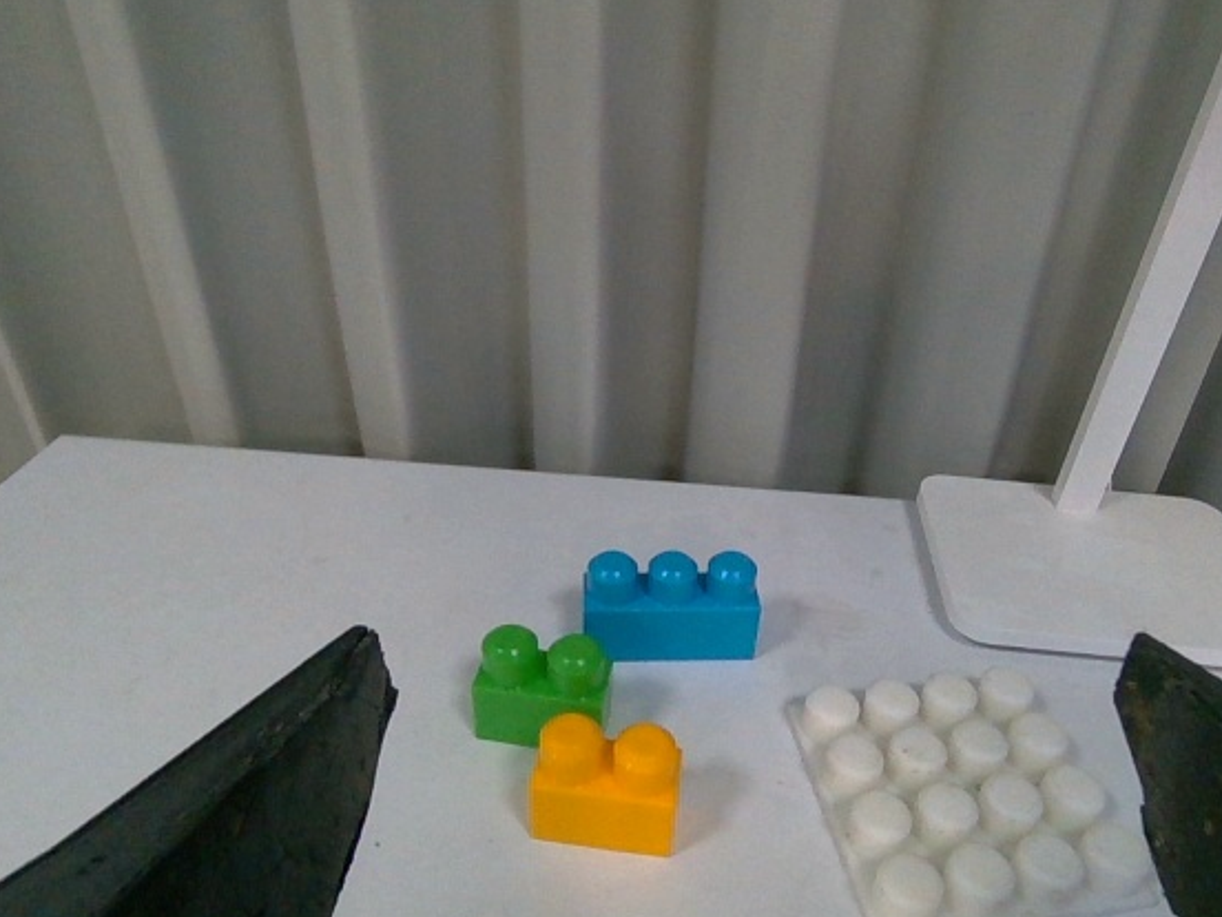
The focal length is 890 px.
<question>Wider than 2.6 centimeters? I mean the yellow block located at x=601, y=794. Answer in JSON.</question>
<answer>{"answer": true}</answer>
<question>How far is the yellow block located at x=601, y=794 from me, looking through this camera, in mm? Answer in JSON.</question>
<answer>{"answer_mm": 375}</answer>
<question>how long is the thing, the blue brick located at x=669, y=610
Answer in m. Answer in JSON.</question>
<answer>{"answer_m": 0.095}</answer>
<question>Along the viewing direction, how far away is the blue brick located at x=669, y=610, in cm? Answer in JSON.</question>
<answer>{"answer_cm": 47.5}</answer>
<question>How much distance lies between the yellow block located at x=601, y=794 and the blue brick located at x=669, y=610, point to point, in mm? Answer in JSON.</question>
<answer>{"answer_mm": 123}</answer>
